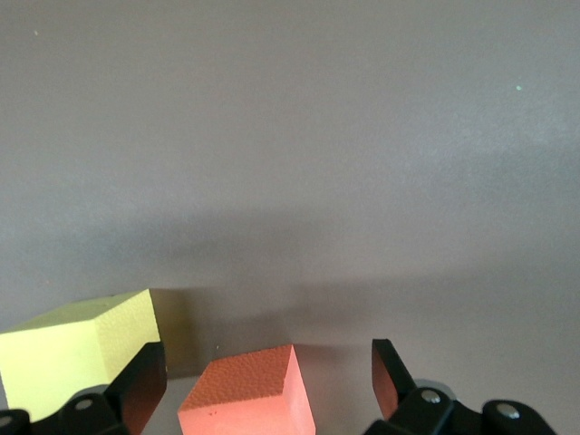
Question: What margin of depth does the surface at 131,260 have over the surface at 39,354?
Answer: Approx. 0.058 meters.

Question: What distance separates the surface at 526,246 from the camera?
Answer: Approx. 0.218 meters.

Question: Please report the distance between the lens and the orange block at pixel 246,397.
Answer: Approx. 0.188 meters.

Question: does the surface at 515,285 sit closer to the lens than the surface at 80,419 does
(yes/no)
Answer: No.

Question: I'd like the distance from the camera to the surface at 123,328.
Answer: Approx. 0.209 meters.

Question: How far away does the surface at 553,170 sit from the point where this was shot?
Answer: Approx. 0.213 meters.

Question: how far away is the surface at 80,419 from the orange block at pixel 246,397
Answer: Approx. 0.106 meters.

